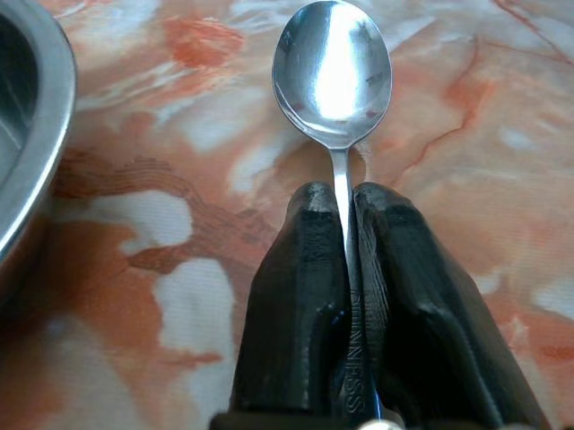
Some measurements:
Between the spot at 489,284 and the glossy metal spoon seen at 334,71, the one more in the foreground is the spot at 489,284.
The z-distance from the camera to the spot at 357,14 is 123 mm.
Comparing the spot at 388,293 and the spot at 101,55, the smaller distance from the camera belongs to the spot at 388,293.
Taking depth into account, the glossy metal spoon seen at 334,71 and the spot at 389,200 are 63 mm apart.
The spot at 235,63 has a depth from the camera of 167 mm.
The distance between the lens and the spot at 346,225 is 105 mm.
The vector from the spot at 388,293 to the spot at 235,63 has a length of 139 mm.
